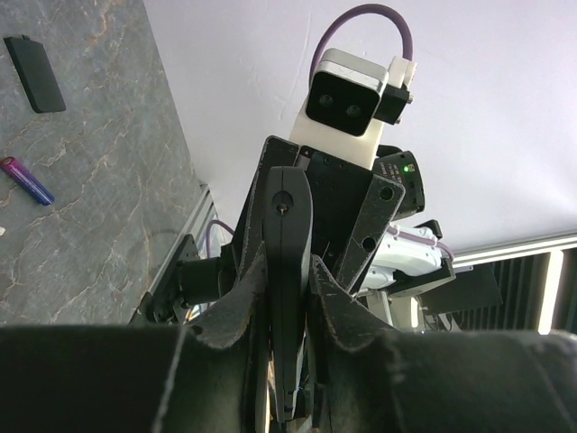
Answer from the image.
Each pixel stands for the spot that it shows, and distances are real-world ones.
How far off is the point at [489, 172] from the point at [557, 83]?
20.6 centimetres
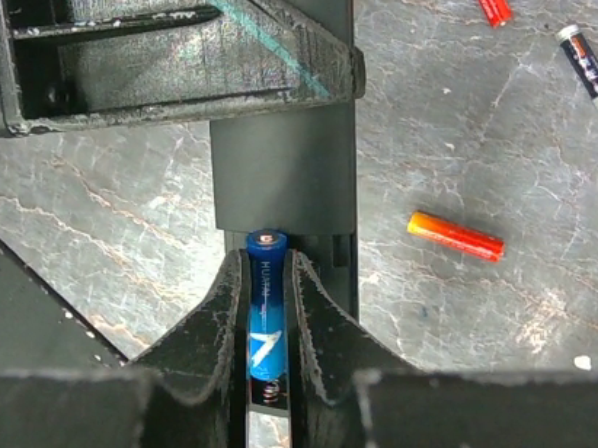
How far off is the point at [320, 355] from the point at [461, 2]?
23.1 centimetres
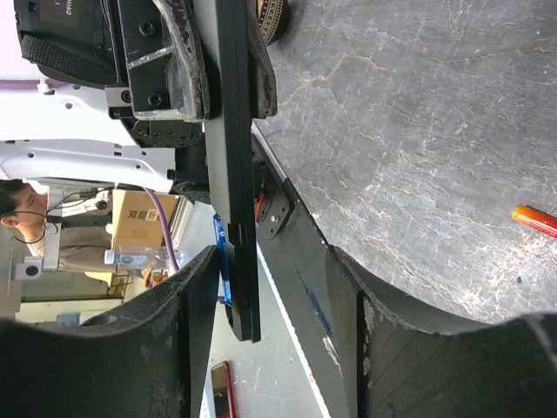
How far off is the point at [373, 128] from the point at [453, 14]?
11.4 centimetres
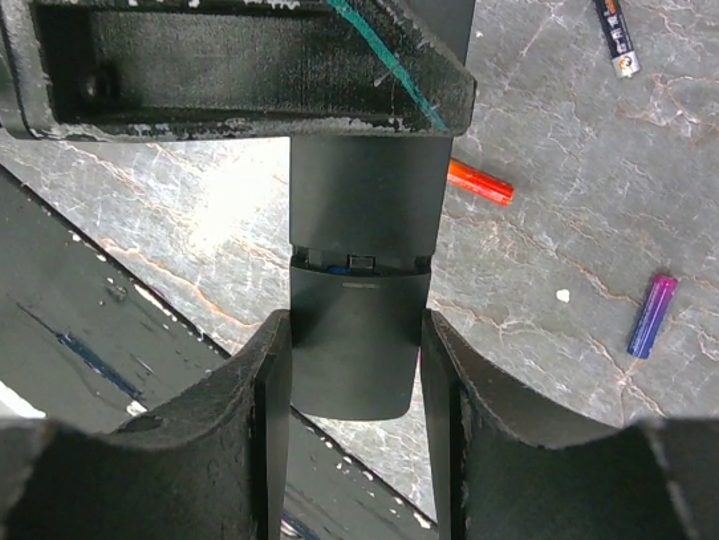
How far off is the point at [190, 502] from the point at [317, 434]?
26.3 centimetres
